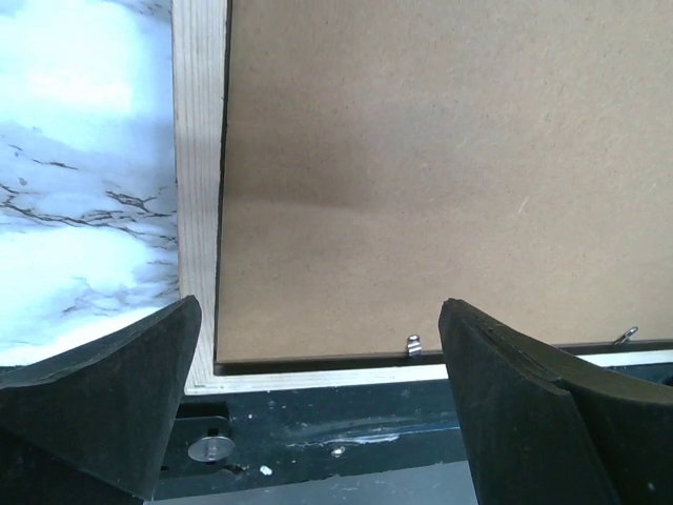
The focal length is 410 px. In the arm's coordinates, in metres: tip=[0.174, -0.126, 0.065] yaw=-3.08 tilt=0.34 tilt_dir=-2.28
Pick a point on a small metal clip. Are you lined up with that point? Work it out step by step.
Small metal clip: at (414, 347)
Spot straight below the gripper: (296, 228)
Offset right in the image ≈ 0.070 m
Offset up in the image ≈ -0.099 m
Image right, in the arm's axes = (cos(yaw), sin(yaw)) = (cos(-3.08), sin(-3.08)) = (-0.998, -0.062)
Image up, in the arm's axes = (-sin(yaw), cos(yaw)) = (0.062, -0.998)
Move = offset right × image right + offset up × image up = 0.070 × (-0.998, -0.062) + (-0.099) × (0.062, -0.998) = (-0.076, 0.094) m
Goal = tip + move = (0.174, -0.126) + (-0.076, 0.094) = (0.098, -0.032) m
Distance to move = √((-0.076)² + 0.094²) = 0.121 m
Lined up (within 0.02 m)? 0.121 ≥ 0.02, so no
